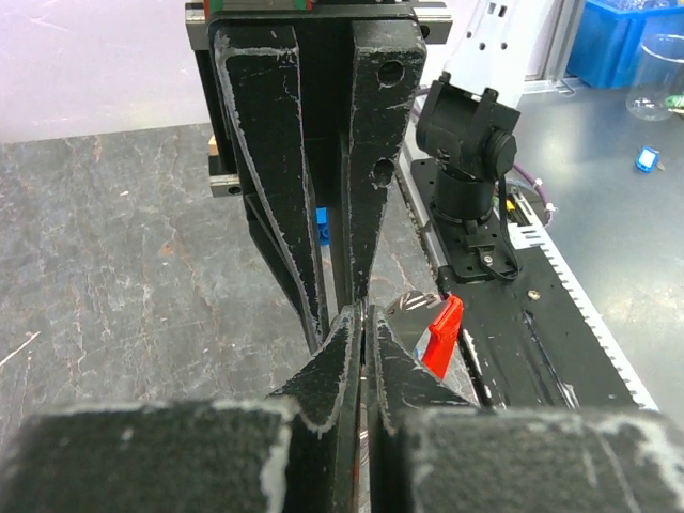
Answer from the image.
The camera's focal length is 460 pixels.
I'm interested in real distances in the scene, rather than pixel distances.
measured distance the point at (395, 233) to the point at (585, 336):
0.210 metres
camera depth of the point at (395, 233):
0.498 metres
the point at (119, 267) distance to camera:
0.484 metres
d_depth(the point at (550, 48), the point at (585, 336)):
0.297 metres
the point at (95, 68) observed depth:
0.648 metres
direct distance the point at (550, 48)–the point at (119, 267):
0.671 metres
